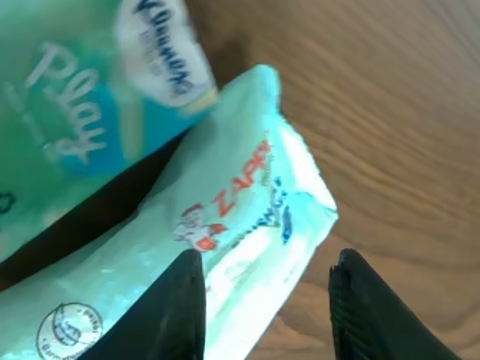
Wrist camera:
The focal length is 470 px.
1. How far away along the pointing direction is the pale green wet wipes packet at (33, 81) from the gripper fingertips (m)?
About 0.022 m along the axis.
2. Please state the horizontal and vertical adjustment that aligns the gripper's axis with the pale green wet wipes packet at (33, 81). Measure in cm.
Go 4.9 cm to the left and 3.4 cm up.
